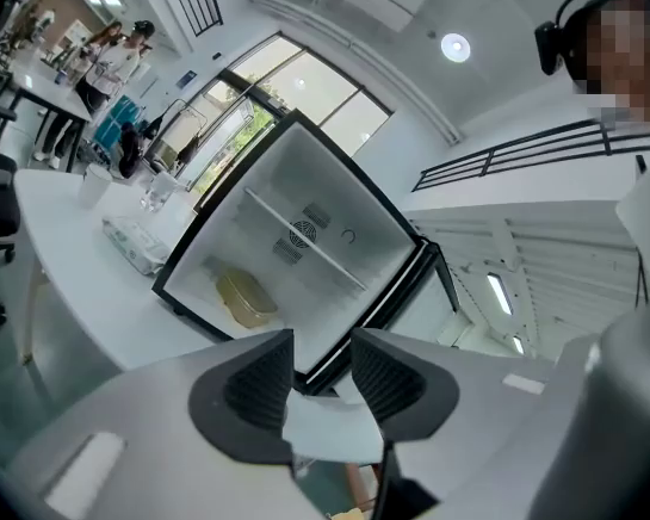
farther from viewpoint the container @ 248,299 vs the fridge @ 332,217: The fridge.
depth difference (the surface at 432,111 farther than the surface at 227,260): 2.10 m.
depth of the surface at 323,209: 0.52 m.
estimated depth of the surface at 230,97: 2.46 m.
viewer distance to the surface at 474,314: 3.73 m.
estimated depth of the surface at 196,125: 2.40 m.
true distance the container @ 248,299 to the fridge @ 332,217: 0.33 m.
